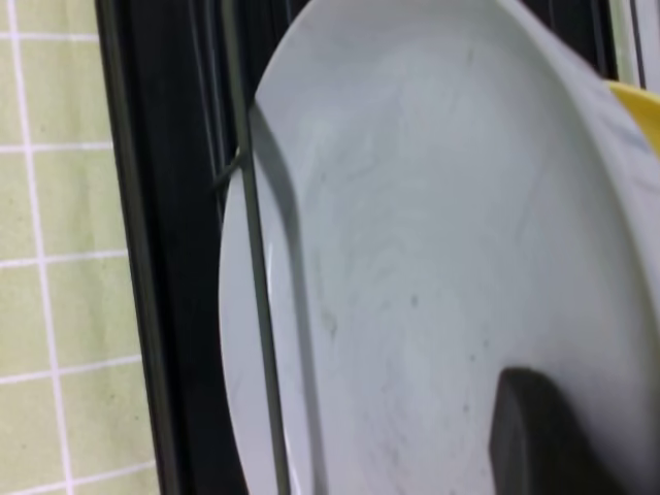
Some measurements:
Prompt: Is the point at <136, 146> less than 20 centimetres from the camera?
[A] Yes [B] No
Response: [B]

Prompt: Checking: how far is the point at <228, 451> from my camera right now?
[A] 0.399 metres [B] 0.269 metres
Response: [B]

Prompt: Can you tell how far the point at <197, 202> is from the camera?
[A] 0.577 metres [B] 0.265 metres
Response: [B]

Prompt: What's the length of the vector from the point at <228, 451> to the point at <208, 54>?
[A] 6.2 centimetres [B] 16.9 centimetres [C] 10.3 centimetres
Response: [B]

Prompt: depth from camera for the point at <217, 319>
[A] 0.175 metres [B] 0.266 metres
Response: [B]

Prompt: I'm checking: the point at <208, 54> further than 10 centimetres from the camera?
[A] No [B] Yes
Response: [B]

